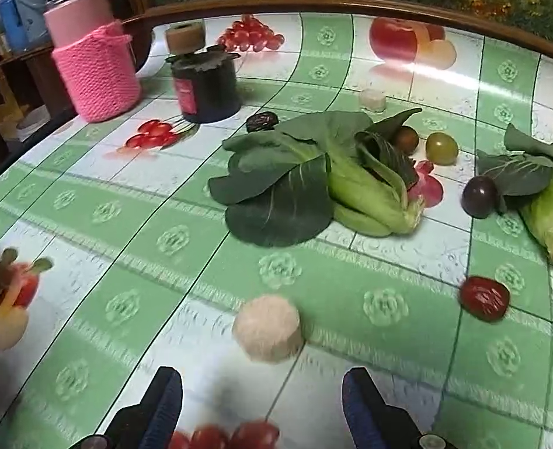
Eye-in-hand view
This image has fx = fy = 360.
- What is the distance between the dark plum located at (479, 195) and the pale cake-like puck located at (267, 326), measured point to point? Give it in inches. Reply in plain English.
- Measured in 3D, the distance from the dark plum located at (479, 195) to the pale cake-like puck located at (267, 326) is 6 in.
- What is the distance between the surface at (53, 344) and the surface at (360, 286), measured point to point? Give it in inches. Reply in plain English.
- Measured in 3D, the distance from the surface at (53, 344) to the surface at (360, 286) is 7 in.
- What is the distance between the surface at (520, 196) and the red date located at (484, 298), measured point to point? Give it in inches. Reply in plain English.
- Measured in 3D, the distance from the surface at (520, 196) to the red date located at (484, 298) is 4 in.
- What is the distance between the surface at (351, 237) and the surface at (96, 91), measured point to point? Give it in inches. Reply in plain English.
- Measured in 3D, the distance from the surface at (351, 237) to the surface at (96, 91) is 12 in.
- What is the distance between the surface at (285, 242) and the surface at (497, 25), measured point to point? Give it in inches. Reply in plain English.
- Measured in 3D, the distance from the surface at (285, 242) to the surface at (497, 25) is 40 in.
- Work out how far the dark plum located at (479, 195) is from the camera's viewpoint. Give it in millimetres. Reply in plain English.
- From where the picture was taken, the dark plum located at (479, 195) is about 199 mm away.
